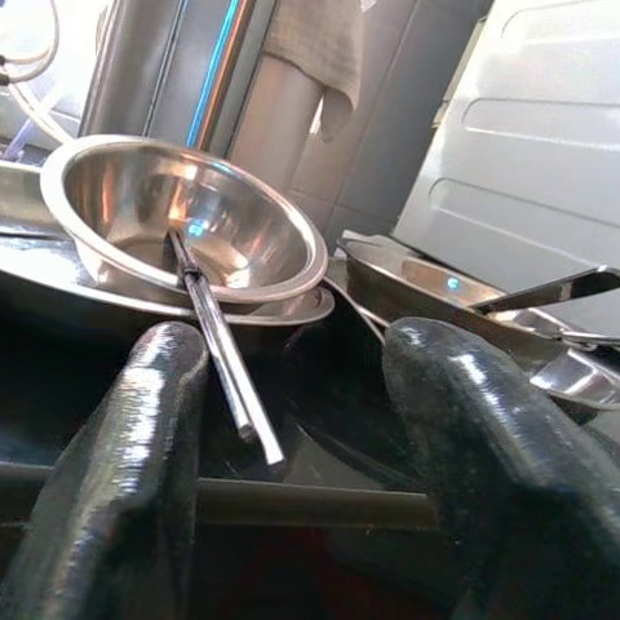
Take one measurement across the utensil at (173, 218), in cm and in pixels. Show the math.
True span ≈ 12.2 cm
Edges: (43, 193), (324, 248)
Span in pixels = √((324 − 43)² + (248 − 193)²) = 286 px
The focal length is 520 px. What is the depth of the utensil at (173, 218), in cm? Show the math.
Distance from the camera = focal length × true span / span in pixels = 520 × 12.2 / 286 = 22.2 cm
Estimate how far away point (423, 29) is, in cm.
69.6
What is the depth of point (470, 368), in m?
0.073
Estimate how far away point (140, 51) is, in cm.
35.7
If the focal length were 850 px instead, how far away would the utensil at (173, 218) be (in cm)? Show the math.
Distance from the camera = focal length × true span / span in pixels = 850 × 12.2 / 286 = 36.3 cm
